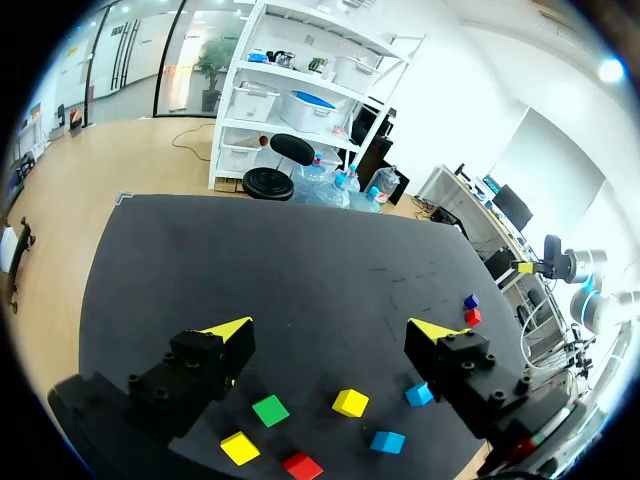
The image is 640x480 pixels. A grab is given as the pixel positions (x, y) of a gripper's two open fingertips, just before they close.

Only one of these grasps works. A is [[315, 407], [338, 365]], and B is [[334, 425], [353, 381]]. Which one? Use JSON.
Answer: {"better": "B", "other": "misses"}

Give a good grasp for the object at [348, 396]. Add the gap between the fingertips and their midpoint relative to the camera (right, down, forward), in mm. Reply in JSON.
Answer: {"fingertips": [[323, 390], [367, 415]], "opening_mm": 76, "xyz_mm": [22, 208, 215]}

